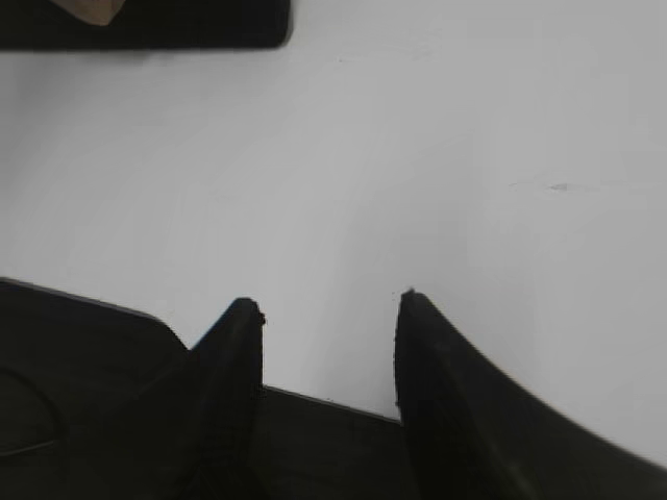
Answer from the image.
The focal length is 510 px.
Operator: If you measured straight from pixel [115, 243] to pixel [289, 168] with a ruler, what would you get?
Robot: ~12.9 cm
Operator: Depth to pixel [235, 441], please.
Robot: ~9.2 cm
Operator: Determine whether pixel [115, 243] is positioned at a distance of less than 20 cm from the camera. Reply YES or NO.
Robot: NO
